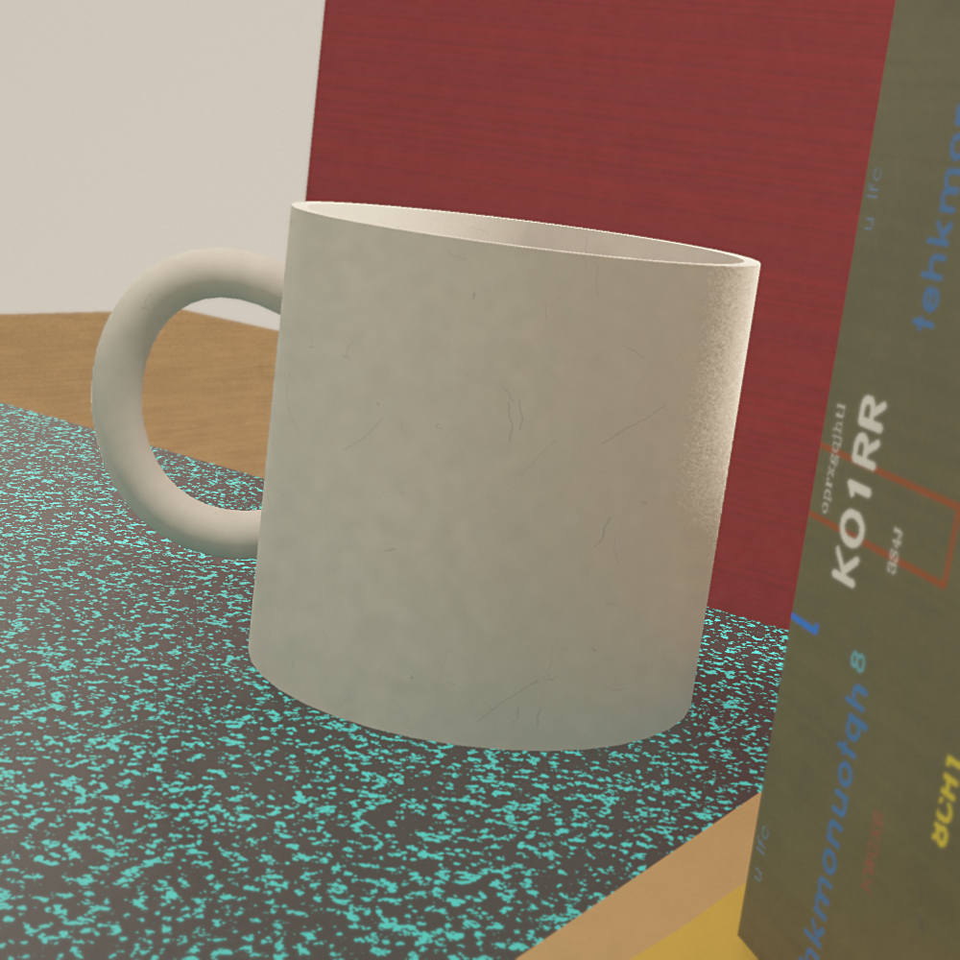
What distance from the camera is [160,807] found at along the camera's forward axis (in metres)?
0.25

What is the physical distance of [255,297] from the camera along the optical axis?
31.6 cm

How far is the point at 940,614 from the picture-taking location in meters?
0.18

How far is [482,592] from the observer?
0.928 feet

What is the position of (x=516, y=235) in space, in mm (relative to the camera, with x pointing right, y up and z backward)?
(8, 54, -357)

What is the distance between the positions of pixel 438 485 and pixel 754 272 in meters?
0.07

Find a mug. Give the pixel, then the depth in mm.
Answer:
(466, 467), 279 mm

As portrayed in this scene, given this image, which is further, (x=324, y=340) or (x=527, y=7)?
(x=527, y=7)

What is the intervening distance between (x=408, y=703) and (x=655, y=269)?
0.09 metres

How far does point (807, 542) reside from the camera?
0.21 metres

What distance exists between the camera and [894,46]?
197 millimetres

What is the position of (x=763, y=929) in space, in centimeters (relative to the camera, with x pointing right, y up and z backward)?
(3.8, -6.0, -21.5)

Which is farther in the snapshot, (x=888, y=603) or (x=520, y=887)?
(x=520, y=887)

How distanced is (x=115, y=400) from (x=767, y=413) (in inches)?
16.14

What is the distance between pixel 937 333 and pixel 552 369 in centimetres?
9.9

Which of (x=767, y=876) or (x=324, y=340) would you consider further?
(x=324, y=340)

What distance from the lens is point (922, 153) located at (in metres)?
0.19

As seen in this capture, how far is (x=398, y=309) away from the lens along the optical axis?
278mm
